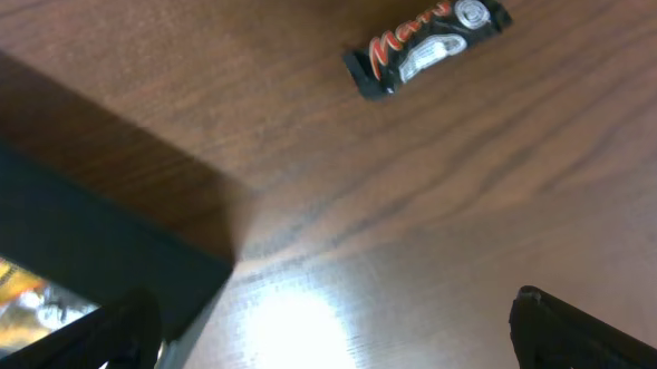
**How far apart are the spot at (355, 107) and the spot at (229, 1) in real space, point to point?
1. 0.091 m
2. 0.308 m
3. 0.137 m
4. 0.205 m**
1

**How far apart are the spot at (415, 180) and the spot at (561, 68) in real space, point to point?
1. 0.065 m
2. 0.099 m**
2

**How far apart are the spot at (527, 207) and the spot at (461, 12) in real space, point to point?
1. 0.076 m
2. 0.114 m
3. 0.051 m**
2

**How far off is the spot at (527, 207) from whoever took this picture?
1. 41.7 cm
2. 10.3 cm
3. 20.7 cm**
3

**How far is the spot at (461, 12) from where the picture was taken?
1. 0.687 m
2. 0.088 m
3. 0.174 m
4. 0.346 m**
3

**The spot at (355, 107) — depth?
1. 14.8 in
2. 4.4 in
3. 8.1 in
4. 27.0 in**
3

